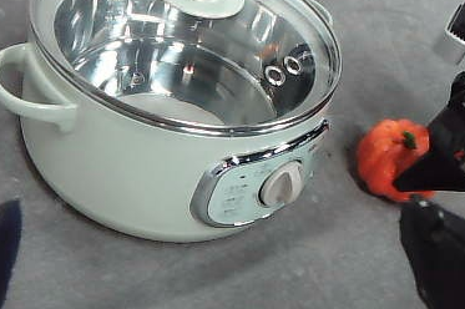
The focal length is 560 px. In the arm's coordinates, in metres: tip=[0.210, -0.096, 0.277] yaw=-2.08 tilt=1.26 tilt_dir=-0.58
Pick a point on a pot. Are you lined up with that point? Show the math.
Pot: at (119, 163)
Where the gripper would land, going straight down: below the image
Error right in the image ≈ -0.028 m
Error up in the image ≈ 0.177 m
Image right, in the arm's axes = (cos(yaw), sin(yaw)) = (cos(-2.08), sin(-2.08)) = (-0.487, -0.873)
Image up, in the arm's axes = (-sin(yaw), cos(yaw)) = (0.873, -0.487)
Move = error right · image right + error up · image up = -0.028 · (-0.487, -0.873) + 0.177 · (0.873, -0.487) = (0.168, -0.062) m
New position = tip + move = (0.210, -0.096) + (0.168, -0.062) = (0.378, -0.158) m
Distance to move = √(0.168² + (-0.062)²) = 0.179 m
Lined up (within 0.02 m)? 0.179 ≥ 0.02, so no
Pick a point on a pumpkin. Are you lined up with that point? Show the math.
Pumpkin: at (382, 157)
Where the gripper would land, going straight down: below the image
Error right in the image ≈ 0.202 m
Error up in the image ≈ 0.281 m
Image right, in the arm's axes = (cos(yaw), sin(yaw)) = (cos(-2.08), sin(-2.08)) = (-0.487, -0.873)
Image up, in the arm's axes = (-sin(yaw), cos(yaw)) = (0.873, -0.487)
Move = error right · image right + error up · image up = 0.202 · (-0.487, -0.873) + 0.281 · (0.873, -0.487) = (0.147, -0.313) m
New position = tip + move = (0.210, -0.096) + (0.147, -0.313) = (0.357, -0.409) m
Distance to move = √(0.147² + (-0.313)²) = 0.346 m
Lined up (within 0.02 m)? 0.346 ≥ 0.02, so no
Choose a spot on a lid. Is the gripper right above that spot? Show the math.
Lid: at (119, 26)
Where the gripper would land, going straight down: below the image
Error right in the image ≈ -0.049 m
Error up in the image ≈ 0.345 m
Image right, in the arm's axes = (cos(yaw), sin(yaw)) = (cos(-2.08), sin(-2.08)) = (-0.487, -0.873)
Image up, in the arm's axes = (-sin(yaw), cos(yaw)) = (0.873, -0.487)
Move = error right · image right + error up · image up = -0.049 · (-0.487, -0.873) + 0.345 · (0.873, -0.487) = (0.325, -0.125) m
New position = tip + move = (0.210, -0.096) + (0.325, -0.125) = (0.535, -0.221) m
Distance to move = √(0.325² + (-0.125)²) = 0.348 m
Lined up (within 0.02 m)? 0.348 ≥ 0.02, so no
